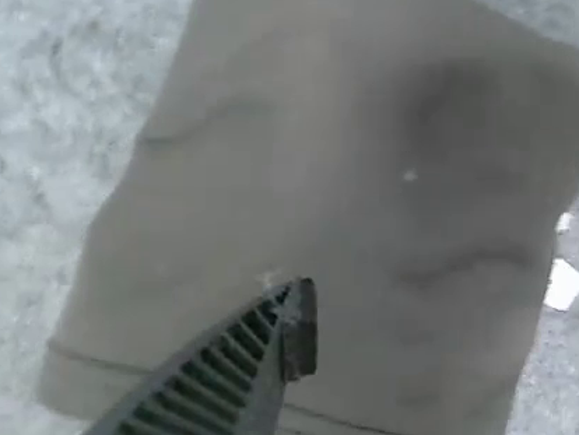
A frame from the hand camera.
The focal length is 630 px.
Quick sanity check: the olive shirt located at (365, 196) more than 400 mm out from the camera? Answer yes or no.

no

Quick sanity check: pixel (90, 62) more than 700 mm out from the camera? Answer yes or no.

no

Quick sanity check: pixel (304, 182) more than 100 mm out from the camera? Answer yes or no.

yes

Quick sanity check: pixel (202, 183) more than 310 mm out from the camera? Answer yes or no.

no

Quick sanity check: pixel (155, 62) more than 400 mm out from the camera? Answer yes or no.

no

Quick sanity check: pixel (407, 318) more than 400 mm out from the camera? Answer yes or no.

no

